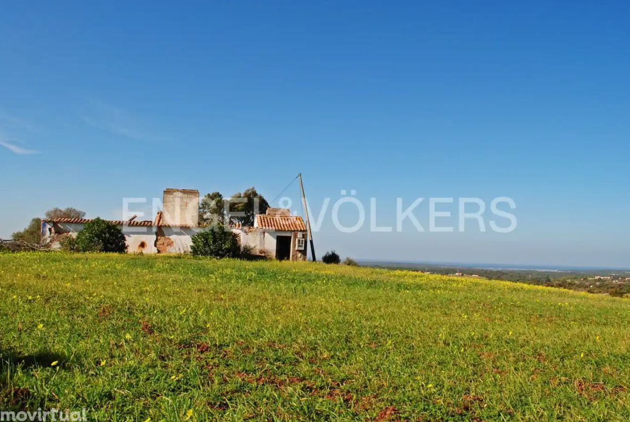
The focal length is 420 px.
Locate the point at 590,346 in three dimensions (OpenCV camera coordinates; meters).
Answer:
(4.62, 2.29, 7.05)

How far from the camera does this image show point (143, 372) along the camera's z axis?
4.70 metres

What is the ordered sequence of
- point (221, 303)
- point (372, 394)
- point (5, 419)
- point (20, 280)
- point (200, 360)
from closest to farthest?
1. point (5, 419)
2. point (372, 394)
3. point (200, 360)
4. point (221, 303)
5. point (20, 280)

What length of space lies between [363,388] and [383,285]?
11822 millimetres

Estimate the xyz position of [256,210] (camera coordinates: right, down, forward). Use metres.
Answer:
(-6.92, 0.00, 50.18)

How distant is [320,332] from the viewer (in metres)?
6.84

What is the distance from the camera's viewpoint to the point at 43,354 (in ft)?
16.5

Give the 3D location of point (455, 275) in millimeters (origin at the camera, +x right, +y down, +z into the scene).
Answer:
(10888, 4990, 32612)

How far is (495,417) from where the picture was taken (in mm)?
4043

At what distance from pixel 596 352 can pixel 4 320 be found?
922cm

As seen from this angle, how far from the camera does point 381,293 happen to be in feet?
42.9

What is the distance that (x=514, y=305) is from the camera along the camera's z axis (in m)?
12.6

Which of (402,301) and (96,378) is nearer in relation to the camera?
(96,378)

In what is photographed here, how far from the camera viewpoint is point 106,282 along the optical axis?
11.5 meters

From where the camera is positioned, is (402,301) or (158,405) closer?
(158,405)

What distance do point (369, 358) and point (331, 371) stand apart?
776 millimetres

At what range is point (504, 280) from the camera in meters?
32.0

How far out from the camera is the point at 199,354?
542cm

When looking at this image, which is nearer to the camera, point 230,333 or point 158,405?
point 158,405

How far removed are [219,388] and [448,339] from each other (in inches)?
161

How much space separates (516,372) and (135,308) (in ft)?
21.2

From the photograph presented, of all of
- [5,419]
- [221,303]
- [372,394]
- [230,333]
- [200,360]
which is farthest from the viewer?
[221,303]

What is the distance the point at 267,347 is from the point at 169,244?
2824 cm
